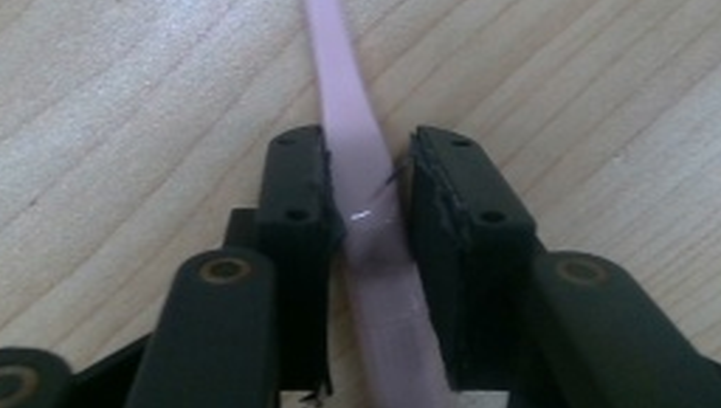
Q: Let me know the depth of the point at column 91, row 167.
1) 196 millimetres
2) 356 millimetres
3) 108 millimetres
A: 3
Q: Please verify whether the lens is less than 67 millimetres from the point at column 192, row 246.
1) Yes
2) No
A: 2
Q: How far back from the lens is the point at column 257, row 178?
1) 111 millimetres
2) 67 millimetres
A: 1
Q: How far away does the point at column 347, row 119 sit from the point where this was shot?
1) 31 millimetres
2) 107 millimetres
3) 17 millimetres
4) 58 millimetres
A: 2
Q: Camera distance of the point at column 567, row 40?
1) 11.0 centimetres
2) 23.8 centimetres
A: 1
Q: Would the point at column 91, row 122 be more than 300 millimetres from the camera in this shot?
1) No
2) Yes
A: 1
